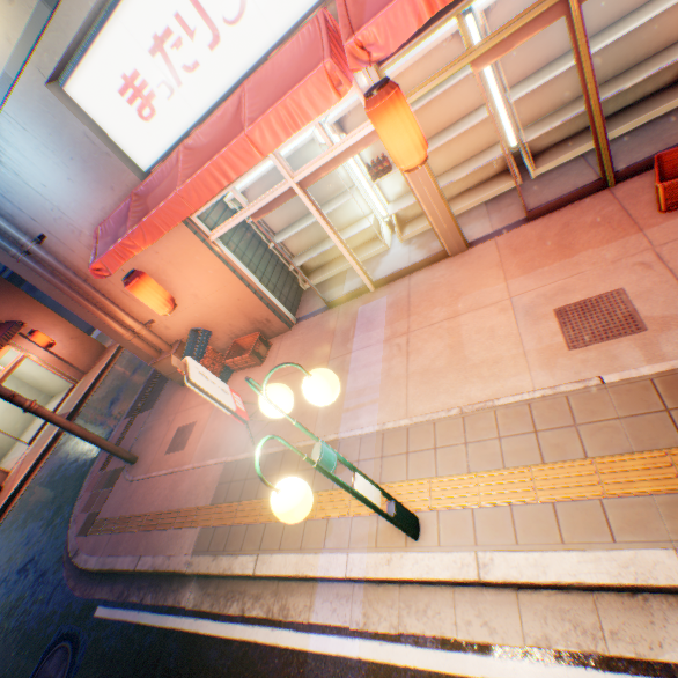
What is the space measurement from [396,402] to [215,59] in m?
5.06

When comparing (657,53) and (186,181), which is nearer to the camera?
(186,181)

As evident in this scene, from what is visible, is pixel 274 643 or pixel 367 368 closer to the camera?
pixel 274 643

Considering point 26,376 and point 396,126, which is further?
point 26,376

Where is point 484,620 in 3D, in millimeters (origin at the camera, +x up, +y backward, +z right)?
(-2362, -3134, 1211)

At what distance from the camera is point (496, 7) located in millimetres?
5298

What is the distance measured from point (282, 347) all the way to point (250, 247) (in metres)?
2.22

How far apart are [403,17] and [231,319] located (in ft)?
19.8

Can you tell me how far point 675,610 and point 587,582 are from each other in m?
0.50

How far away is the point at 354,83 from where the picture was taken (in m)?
4.73

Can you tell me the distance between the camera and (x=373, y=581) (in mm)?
3800

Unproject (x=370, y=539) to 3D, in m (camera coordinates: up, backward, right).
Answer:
(-2.13, -3.94, 0.33)

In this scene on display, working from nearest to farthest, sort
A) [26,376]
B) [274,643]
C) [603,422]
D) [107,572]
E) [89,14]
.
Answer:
[603,422], [274,643], [89,14], [107,572], [26,376]

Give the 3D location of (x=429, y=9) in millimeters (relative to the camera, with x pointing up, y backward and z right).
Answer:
(2898, -3285, 795)

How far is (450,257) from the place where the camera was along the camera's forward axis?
631cm

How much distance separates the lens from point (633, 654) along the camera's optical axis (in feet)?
8.44

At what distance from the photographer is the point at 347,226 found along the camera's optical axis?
318 inches

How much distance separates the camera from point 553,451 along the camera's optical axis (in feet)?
11.4

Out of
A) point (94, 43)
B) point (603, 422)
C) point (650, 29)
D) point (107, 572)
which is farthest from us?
point (107, 572)

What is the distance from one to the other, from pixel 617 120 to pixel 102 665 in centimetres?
1123

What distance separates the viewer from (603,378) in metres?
3.64

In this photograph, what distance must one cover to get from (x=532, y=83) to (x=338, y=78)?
3.63 m

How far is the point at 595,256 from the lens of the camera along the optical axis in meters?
4.61
